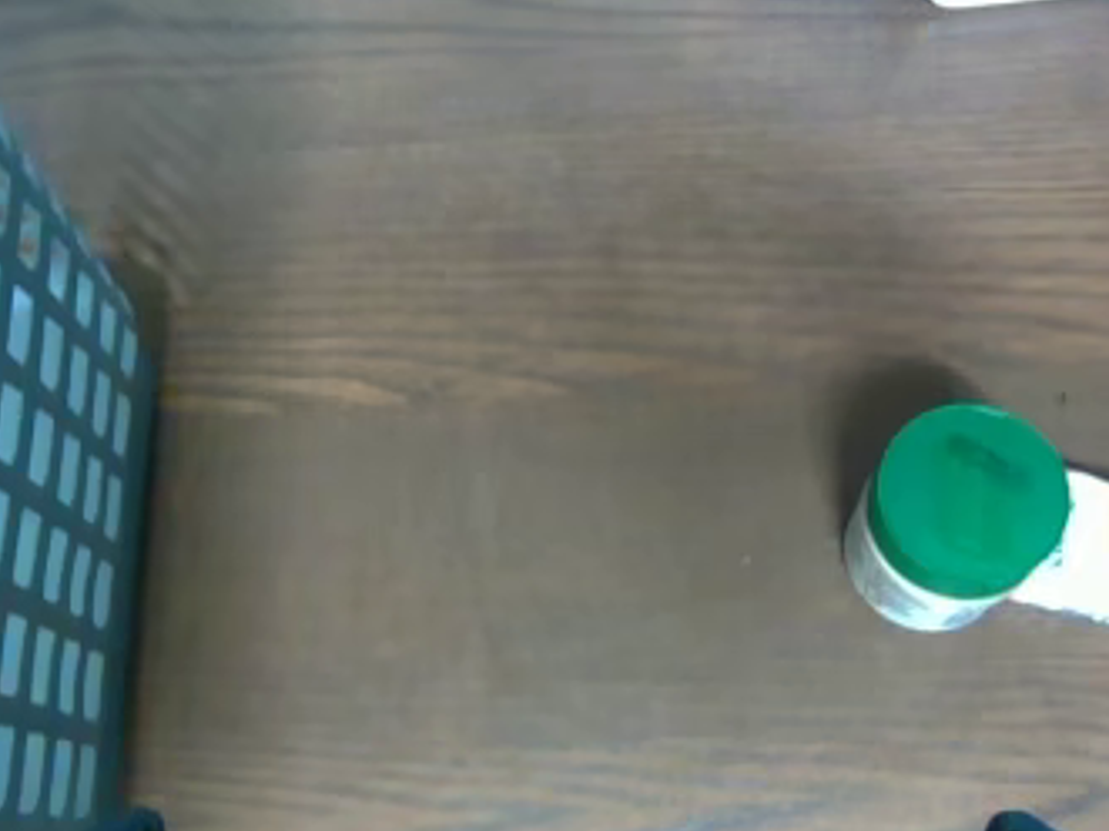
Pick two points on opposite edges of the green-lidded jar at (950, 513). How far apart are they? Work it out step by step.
Physical span ≈ 6.1 cm
Opposite edges: (887, 450), (1018, 580)
Apparent span = √((1018 - 887)² + (580 - 450)²) = 185 px
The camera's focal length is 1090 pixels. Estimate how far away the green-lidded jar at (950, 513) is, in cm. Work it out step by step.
Distance from the camera = focal length × physical span / apparent span = 1090 × 6.1 / 185 = 35.9 cm
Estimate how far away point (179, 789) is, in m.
0.451
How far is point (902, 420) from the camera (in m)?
0.472
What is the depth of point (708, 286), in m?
0.500
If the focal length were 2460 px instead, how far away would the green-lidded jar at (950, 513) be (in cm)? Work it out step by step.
Distance from the camera = focal length × physical span / apparent span = 2460 × 6.1 / 185 = 81.1 cm
